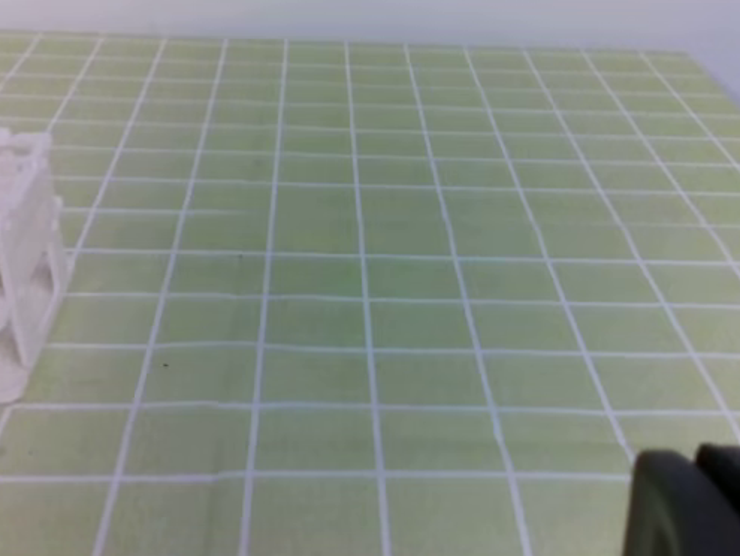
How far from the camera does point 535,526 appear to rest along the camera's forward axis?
312 millimetres

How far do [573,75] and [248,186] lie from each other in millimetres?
317

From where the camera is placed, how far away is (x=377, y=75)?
2.278 feet

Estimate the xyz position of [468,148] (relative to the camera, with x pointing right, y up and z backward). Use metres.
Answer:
(0.063, 0.083, -0.592)

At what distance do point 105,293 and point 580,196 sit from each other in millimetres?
280

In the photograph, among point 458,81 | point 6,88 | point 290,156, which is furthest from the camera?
point 458,81

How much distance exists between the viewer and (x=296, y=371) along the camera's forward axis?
37.7 centimetres

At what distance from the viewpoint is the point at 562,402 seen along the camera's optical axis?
0.37m

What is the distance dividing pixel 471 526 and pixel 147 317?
0.582 feet

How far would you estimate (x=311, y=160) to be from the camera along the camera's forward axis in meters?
0.56

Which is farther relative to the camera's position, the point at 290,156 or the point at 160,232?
the point at 290,156

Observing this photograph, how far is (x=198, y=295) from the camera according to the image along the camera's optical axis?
0.42 m

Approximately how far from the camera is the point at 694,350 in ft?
1.35

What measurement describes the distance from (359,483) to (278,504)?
31 millimetres

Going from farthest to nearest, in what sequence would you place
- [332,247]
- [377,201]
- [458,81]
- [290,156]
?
1. [458,81]
2. [290,156]
3. [377,201]
4. [332,247]

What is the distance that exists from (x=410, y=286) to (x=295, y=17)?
382 mm

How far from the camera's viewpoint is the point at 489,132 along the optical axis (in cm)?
61.6

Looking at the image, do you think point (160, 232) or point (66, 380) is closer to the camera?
point (66, 380)

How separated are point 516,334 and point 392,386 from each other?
0.238ft

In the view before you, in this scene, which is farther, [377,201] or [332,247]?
[377,201]

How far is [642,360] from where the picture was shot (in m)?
0.40

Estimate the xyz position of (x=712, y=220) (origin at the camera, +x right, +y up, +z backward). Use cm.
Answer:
(19.3, 3.2, -52.5)

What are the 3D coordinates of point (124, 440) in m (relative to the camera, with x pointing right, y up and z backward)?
(-0.091, -0.060, -0.333)
